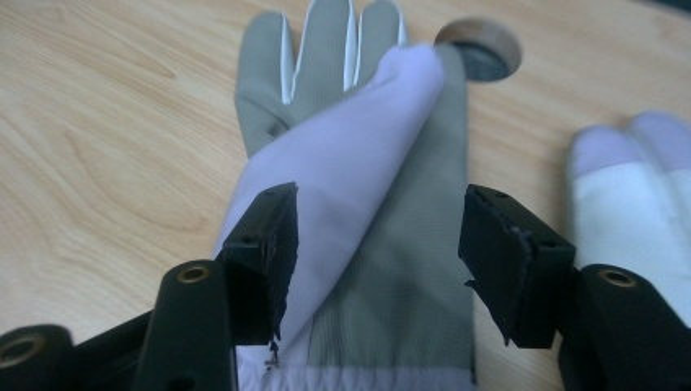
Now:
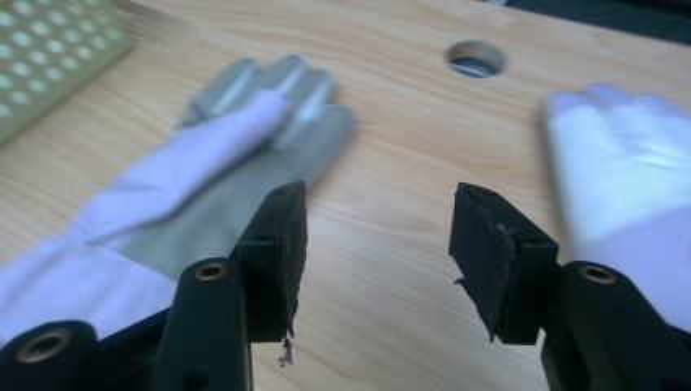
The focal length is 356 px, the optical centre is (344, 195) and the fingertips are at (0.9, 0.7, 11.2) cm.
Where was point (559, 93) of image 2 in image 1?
[592, 129]
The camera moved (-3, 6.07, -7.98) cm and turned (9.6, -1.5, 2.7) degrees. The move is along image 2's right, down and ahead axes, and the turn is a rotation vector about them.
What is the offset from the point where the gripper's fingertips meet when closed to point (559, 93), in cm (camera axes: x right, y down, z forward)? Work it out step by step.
Match in image 1: (592, 129)
Lens distortion: small
Without the rotation = (592, 129) rotated by (-9.6, 1.5, -2.7) degrees = (599, 177)
Shift in y = 177 − 93 = 84 px
Pixels from centre = 177 − 195 = -18 px
Depth = (focal length × move down − pixels from centre × move ahead) / shift = (356 × 6.07 − (-18) × (-7.98)) / 84 = (2160.92 − 143.64) / 84 = 2017.28 / 84 = 24.0 cm
Right of the camera ≈ 14.7 cm
Down from the camera ≈ -6.9 cm
From the fingertips = (right, down, depth) − fingertips = (14.7, -6.9, 24.0) − (0.9, 0.7, 11.2) = (13.8, -7.6, 12.8) cm
Would the fingertips close on that exact spot? no
